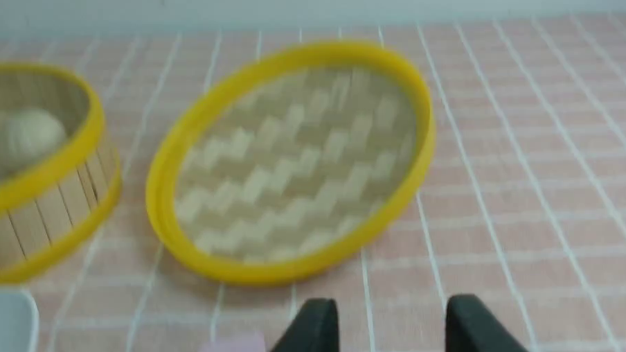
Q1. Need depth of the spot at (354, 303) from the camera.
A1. About 0.408 meters.

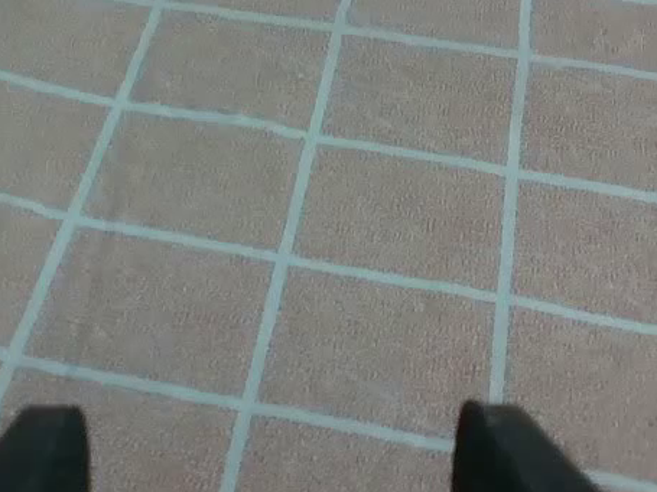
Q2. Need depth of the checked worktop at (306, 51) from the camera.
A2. About 0.339 meters.

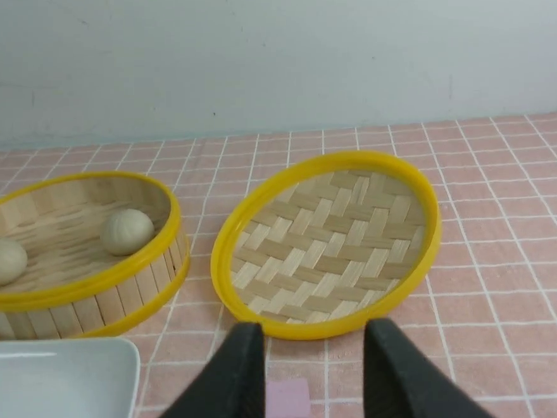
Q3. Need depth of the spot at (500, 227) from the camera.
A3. About 0.601 meters.

